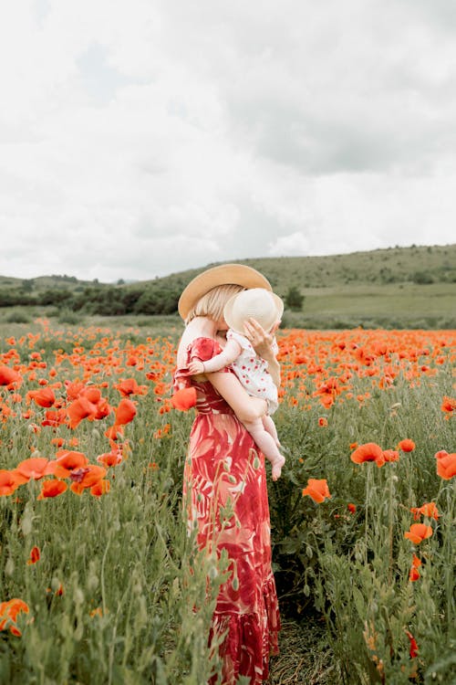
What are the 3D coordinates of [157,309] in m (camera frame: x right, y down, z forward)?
(-4.76, -2.24, 35.53)

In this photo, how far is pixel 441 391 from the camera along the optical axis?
4148 millimetres

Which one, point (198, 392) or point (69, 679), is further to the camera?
point (198, 392)

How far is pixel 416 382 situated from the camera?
4.71 m

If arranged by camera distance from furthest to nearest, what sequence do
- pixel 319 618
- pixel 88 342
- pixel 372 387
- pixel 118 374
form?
pixel 88 342, pixel 118 374, pixel 372 387, pixel 319 618

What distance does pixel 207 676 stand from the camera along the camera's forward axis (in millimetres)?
1286

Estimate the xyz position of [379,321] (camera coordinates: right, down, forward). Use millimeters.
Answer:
(8187, -1156, 28453)

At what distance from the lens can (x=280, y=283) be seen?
6556 centimetres

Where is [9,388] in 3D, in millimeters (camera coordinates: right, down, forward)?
(-1136, 239, 2744)

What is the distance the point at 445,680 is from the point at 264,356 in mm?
1291

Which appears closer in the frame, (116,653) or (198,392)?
(116,653)

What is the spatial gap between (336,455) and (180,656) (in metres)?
2.00

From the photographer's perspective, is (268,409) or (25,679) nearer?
(25,679)

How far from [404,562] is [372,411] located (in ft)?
6.66

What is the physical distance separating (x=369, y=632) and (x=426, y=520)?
0.40m

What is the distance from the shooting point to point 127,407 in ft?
5.65

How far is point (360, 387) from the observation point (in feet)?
15.1

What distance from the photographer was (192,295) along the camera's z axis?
245 cm

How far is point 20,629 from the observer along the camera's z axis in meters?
1.23

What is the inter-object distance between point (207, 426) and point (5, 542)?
931mm

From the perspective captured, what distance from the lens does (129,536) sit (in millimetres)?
1666

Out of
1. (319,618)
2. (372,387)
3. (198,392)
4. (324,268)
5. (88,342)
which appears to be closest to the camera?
(198,392)

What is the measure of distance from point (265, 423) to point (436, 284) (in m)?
56.6
